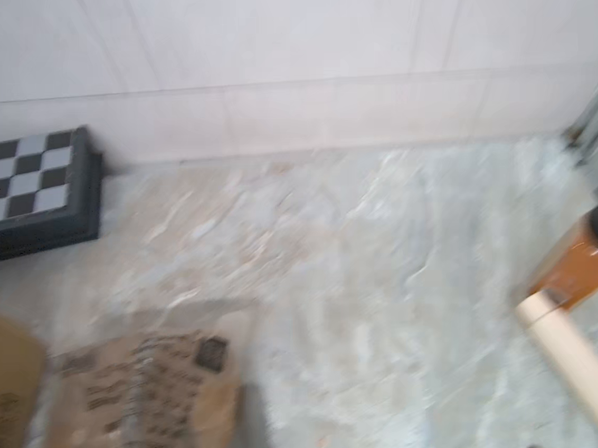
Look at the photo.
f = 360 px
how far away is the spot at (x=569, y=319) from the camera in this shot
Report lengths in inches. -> Approximately 10.9 in.
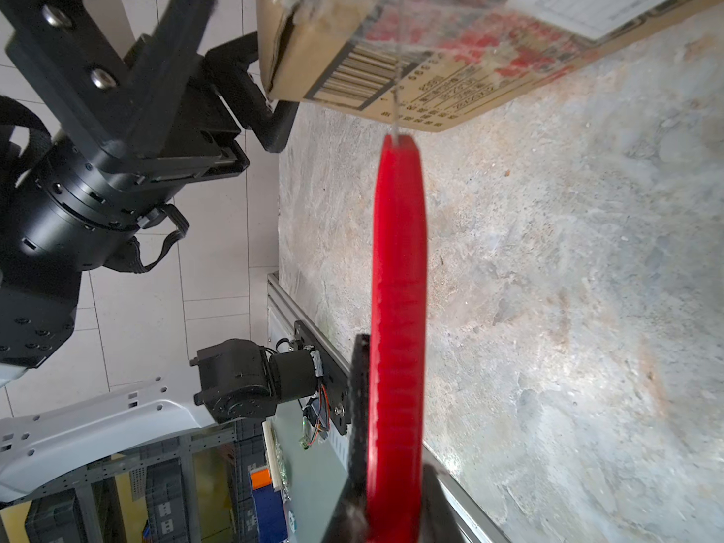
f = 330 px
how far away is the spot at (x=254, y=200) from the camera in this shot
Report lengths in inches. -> Approximately 26.9 in.
